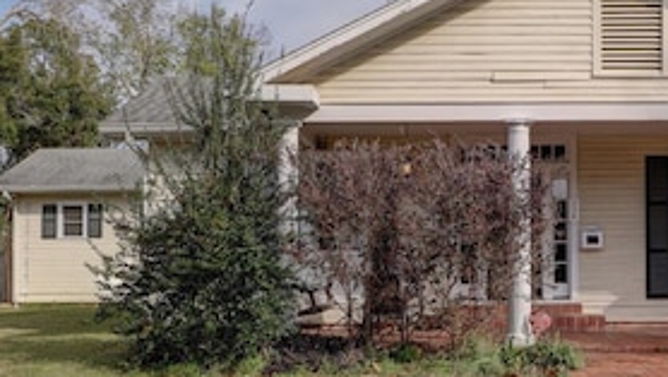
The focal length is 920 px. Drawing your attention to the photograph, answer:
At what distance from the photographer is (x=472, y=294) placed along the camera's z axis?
956cm

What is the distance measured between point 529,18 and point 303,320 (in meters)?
4.64

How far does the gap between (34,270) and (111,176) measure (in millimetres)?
2851

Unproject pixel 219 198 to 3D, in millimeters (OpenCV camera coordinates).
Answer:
(-1101, 83, 9447)

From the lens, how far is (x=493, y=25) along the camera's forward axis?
10.8m

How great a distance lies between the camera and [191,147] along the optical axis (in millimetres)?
9784

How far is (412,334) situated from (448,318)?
0.45 meters

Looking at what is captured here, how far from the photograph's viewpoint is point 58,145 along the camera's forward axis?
30.4m

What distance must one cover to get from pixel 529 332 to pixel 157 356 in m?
3.94

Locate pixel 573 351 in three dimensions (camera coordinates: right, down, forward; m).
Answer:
(2.46, 1.69, 9.39)

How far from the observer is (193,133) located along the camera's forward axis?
32.1 ft

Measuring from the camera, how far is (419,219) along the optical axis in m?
9.14

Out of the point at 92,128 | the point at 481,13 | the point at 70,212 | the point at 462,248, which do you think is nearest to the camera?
the point at 462,248

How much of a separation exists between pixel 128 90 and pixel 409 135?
28.3 metres

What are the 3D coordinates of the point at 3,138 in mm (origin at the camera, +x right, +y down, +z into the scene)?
(-9148, -1484, 27614)

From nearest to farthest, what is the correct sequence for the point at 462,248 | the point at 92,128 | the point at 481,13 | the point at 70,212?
the point at 462,248 < the point at 481,13 < the point at 70,212 < the point at 92,128

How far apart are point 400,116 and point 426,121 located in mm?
341

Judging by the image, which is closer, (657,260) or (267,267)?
(267,267)

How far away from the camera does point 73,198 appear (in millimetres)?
23676

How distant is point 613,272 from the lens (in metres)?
12.7

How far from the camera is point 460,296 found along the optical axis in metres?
9.50

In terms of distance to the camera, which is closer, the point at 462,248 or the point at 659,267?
the point at 462,248
